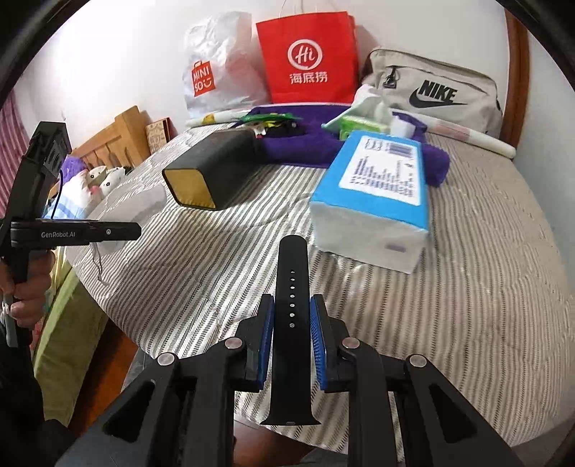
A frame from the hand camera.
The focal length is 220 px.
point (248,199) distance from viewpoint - 26.8 cm
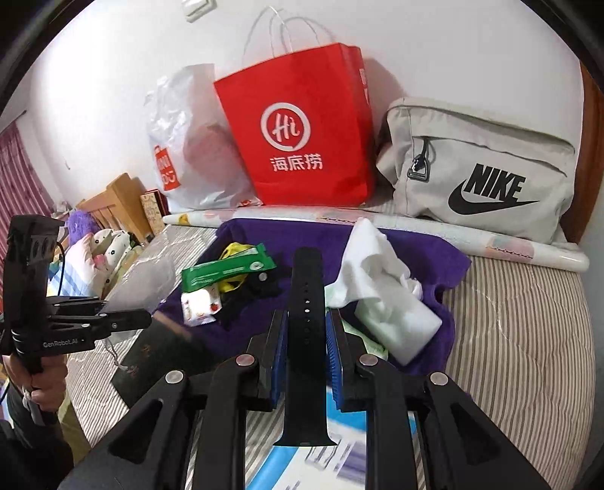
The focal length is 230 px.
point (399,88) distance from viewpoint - 30.4 cm
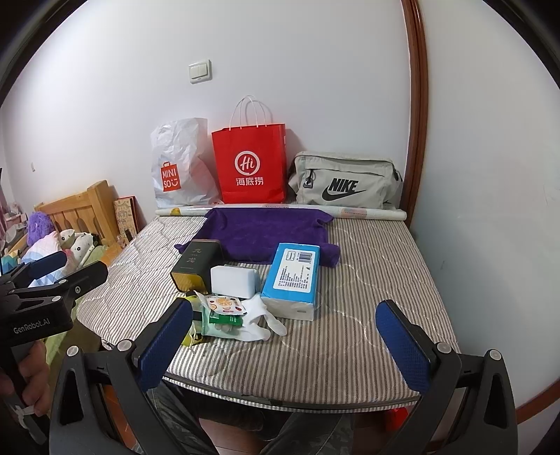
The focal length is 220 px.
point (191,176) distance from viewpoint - 65.3 cm
